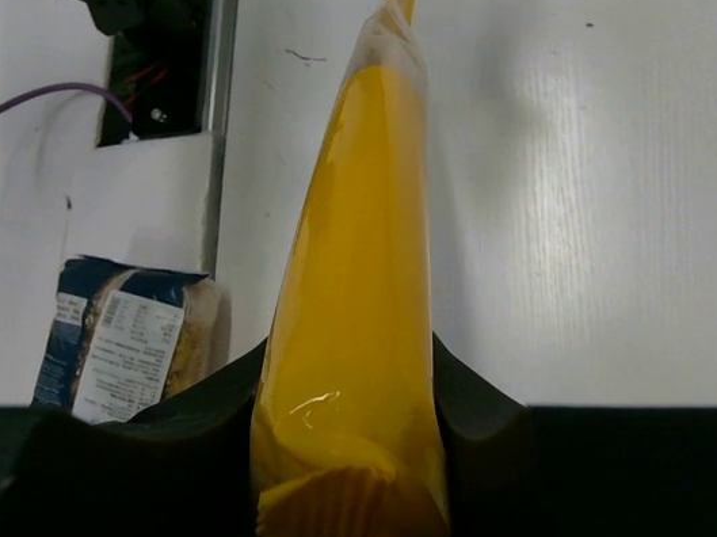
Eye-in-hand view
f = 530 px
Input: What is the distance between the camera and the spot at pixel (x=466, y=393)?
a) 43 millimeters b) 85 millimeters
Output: b
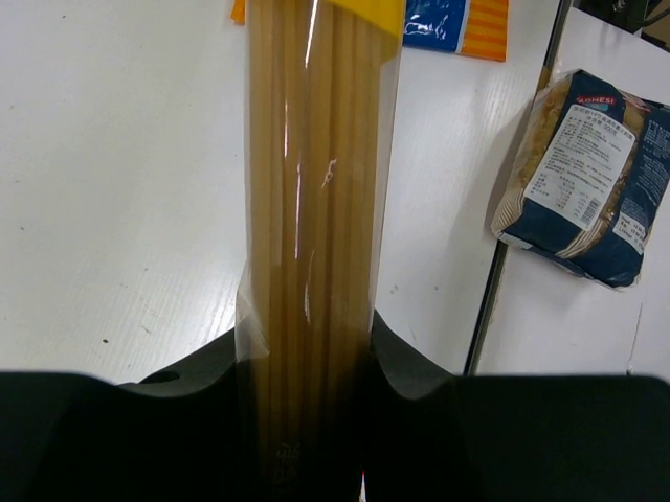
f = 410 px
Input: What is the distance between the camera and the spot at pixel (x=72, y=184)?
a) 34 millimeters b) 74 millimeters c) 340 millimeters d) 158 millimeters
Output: c
